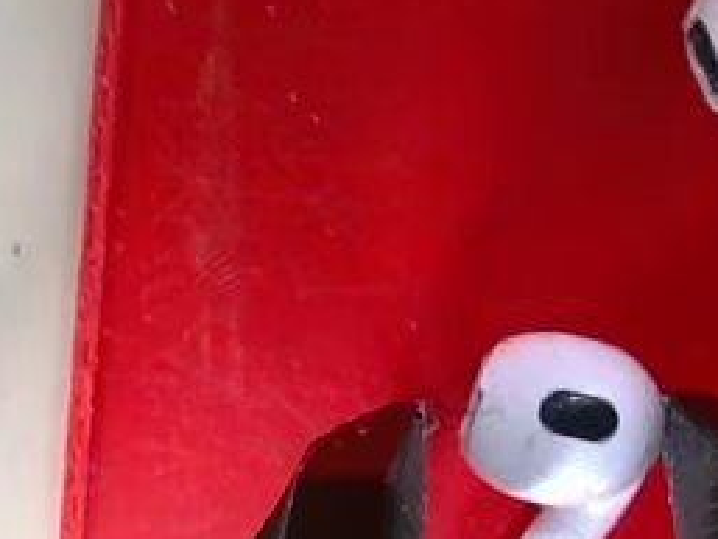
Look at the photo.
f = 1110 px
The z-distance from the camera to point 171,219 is 10.8 cm.
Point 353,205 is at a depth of 10.7 cm.
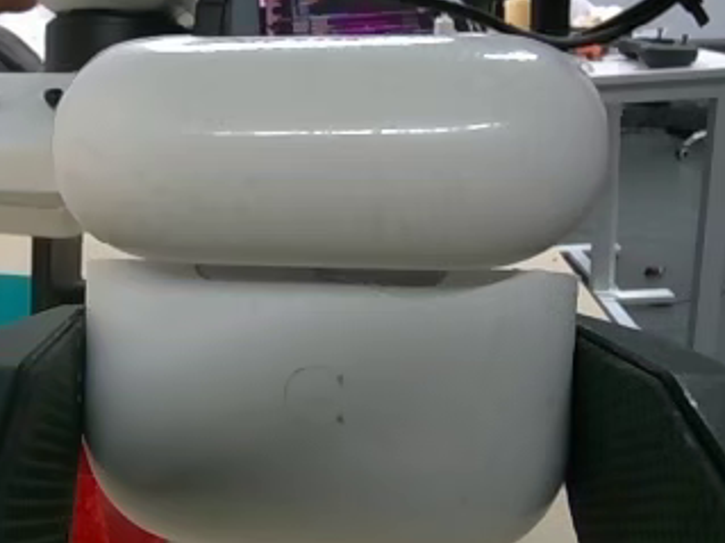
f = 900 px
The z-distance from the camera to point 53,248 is 30.7 cm.
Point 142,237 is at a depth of 8.6 cm.
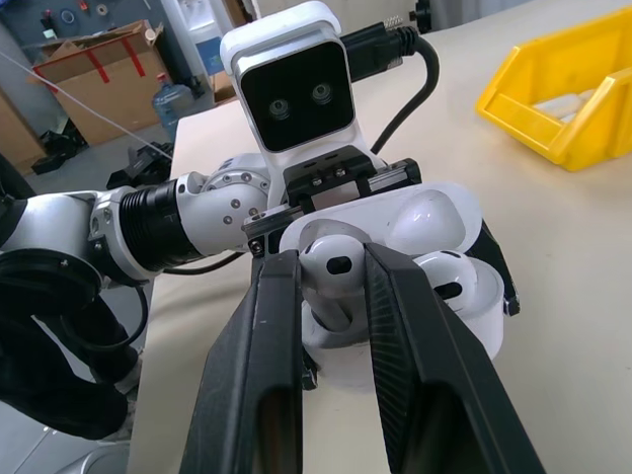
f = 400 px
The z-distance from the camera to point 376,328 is 7.8 cm.
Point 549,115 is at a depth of 32.6 cm.
